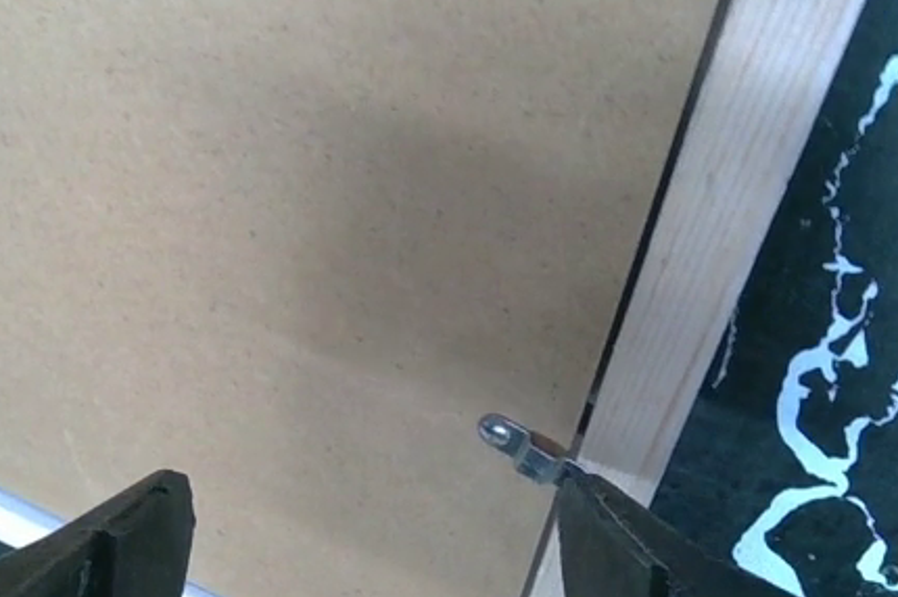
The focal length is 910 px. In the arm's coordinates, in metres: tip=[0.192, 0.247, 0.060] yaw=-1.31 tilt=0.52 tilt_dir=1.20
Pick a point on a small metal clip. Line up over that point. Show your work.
Small metal clip: at (541, 456)
Spot straight below the gripper: (450, 388)
Error right in the image ≈ 0.020 m
Error up in the image ≈ -0.011 m
Image right, in the arm's axes = (cos(yaw), sin(yaw)) = (cos(-1.31), sin(-1.31)) = (0.258, -0.966)
Image up, in the arm's axes = (-sin(yaw), cos(yaw)) = (0.966, 0.258)
Move = error right × image right + error up × image up = 0.020 × (0.258, -0.966) + (-0.011) × (0.966, 0.258) = (-0.005, -0.022) m
Goal = tip + move = (0.192, 0.247) + (-0.005, -0.022) = (0.187, 0.225) m
Distance to move = √((-0.005)² + (-0.022)²) = 0.023 m
Lined up already (within 0.02 m)? 0.023 ≥ 0.02, so no
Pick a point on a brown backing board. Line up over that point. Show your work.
Brown backing board: at (140, 178)
Spot straight below the gripper: (450, 388)
Error right in the image ≈ -0.066 m
Error up in the image ≈ 0.033 m
Image right, in the arm's axes = (cos(yaw), sin(yaw)) = (cos(-1.31), sin(-1.31)) = (0.258, -0.966)
Image up, in the arm's axes = (-sin(yaw), cos(yaw)) = (0.966, 0.258)
Move = error right × image right + error up × image up = -0.066 × (0.258, -0.966) + 0.033 × (0.966, 0.258) = (0.015, 0.072) m
Goal = tip + move = (0.192, 0.247) + (0.015, 0.072) = (0.207, 0.319) m
Distance to move = √(0.015² + 0.072²) = 0.074 m
Lined up already (within 0.02 m)? 0.074 ≥ 0.02, so no
